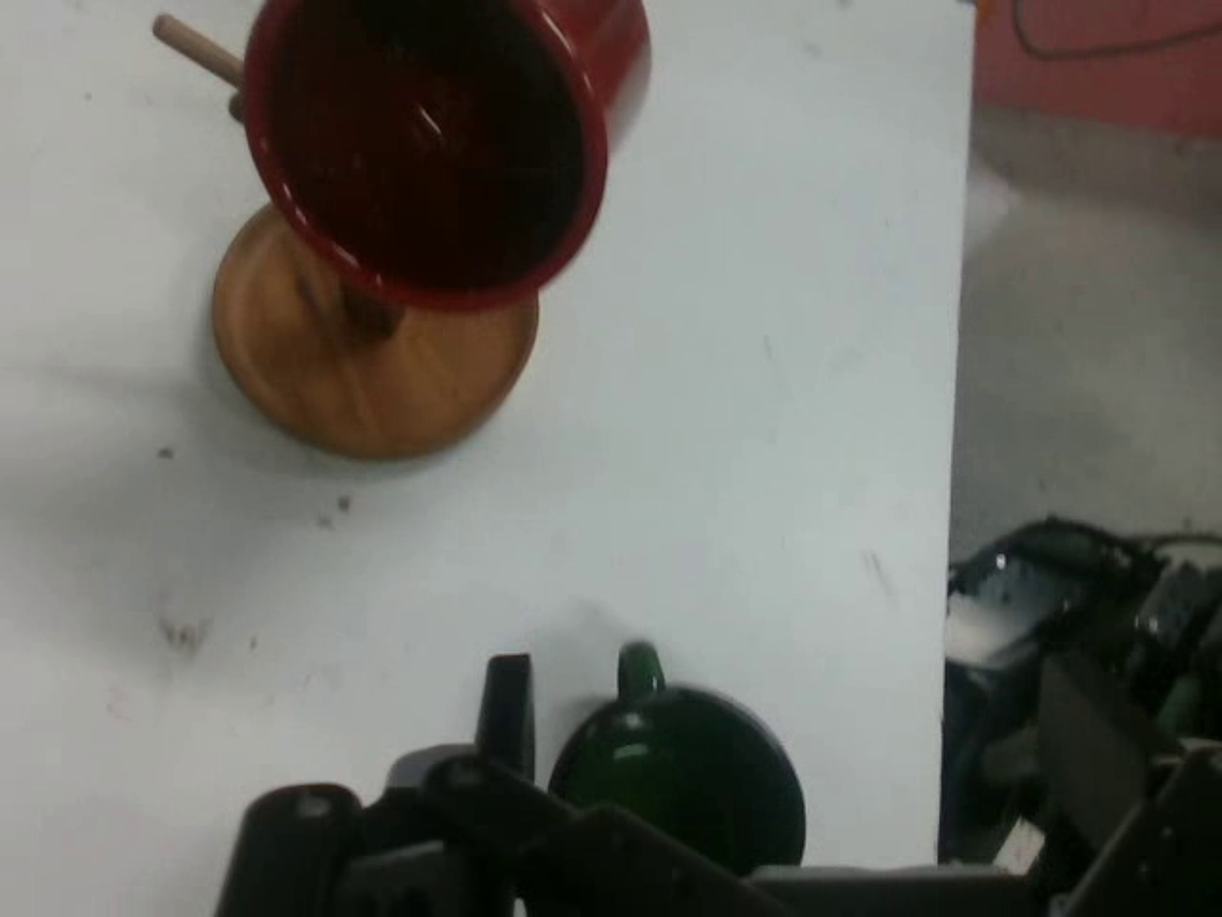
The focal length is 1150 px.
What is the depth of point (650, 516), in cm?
52.7
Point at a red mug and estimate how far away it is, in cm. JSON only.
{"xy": [428, 144], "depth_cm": 36.7}
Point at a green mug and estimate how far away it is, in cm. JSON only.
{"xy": [684, 768], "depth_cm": 47.5}
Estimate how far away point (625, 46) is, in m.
0.331
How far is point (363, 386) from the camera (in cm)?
52.1
